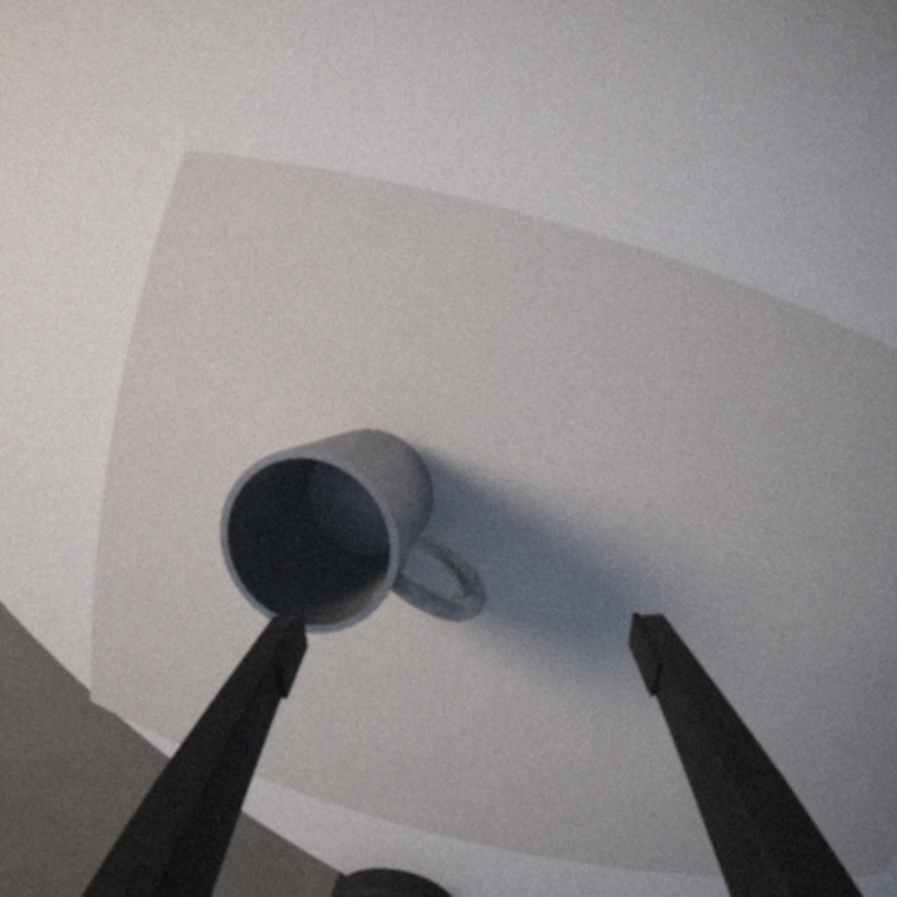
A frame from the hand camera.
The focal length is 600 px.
[request] left or right of the jaws: the mug
Options: right | left
[reply] left
[request] left or right of the jaws: point (412, 666)
Options: right | left
[reply] left
[request] left or right of the jaws: point (195, 585)
Options: right | left
[reply] left
[request] How far forward along the gripper's axis does the mug sit relative to the gripper's fingertips?
Options: 6.9 cm | 14.4 cm
[reply] 14.4 cm
[request] In the wrist cam, what up/down offset separates the end effector's pointing axis from point (412, 666)?
Options: 11.0 cm down | 11.0 cm up
[reply] 11.0 cm down
[request] Teleop check — nudging the hand 9 cm forward, would it still be short of point (412, 666)?
Options: No | Yes
[reply] Yes
